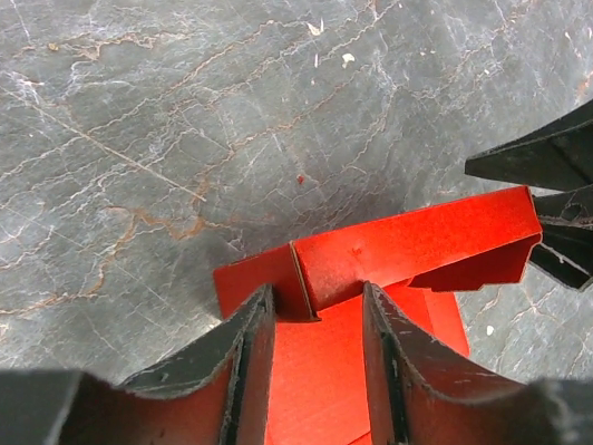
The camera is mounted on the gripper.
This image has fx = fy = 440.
camera depth of the spot at pixel [444, 16] = 302 mm
range offset the spot at pixel [245, 249] behind the spot at pixel [94, 209] = 30 mm
more distant of the spot at pixel [554, 81] / the spot at pixel [120, 195] = the spot at pixel [554, 81]
camera-to-spot at pixel [188, 77] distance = 206 mm
the spot at pixel [70, 40] depth value = 183 mm
